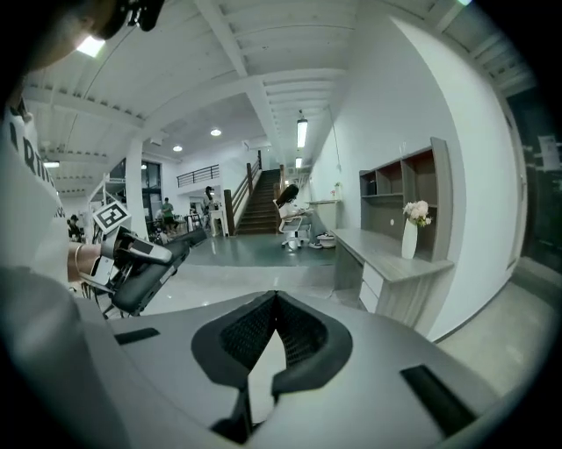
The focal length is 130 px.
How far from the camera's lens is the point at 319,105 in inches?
76.97

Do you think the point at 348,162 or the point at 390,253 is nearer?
the point at 390,253

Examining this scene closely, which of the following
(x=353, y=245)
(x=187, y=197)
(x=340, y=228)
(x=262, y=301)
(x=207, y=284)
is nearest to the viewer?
(x=262, y=301)

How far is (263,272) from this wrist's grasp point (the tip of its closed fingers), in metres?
1.619

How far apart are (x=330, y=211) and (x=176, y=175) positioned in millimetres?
6811

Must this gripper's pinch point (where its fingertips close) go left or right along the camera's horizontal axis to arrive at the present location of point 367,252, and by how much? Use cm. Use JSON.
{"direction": "right", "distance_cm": 53.2}

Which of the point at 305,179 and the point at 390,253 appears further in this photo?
the point at 305,179

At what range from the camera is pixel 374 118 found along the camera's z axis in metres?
0.868

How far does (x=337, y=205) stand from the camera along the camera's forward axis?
7.910 feet

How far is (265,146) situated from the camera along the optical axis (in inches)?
177.86

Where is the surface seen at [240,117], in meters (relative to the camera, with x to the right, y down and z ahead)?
(-1.116, -3.152, 3.121)

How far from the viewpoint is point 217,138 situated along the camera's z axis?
4.019 metres

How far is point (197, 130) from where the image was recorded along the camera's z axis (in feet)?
11.153

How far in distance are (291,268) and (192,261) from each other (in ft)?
5.345

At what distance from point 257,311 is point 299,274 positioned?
1.580 meters

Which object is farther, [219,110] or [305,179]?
[305,179]

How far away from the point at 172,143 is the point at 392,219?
262.74 inches

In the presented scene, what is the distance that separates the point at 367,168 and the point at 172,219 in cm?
642.3

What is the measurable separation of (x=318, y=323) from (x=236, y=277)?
186.1 centimetres

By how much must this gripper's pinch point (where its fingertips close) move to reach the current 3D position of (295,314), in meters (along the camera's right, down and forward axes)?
(0.018, 0.007, -0.026)

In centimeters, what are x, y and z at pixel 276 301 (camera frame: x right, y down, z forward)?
(-0.2, 6.0, 9.9)

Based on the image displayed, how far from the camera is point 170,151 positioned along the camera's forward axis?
432.6 centimetres

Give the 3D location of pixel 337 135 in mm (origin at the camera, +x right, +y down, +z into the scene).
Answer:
(1000, -1561, 1893)

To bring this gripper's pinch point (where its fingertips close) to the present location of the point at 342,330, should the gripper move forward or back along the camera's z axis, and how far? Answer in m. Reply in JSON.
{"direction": "back", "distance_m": 0.053}

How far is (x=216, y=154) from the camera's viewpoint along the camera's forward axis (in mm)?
4752

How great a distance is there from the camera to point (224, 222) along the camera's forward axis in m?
3.498

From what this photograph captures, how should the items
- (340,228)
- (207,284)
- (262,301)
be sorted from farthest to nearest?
1. (340,228)
2. (207,284)
3. (262,301)
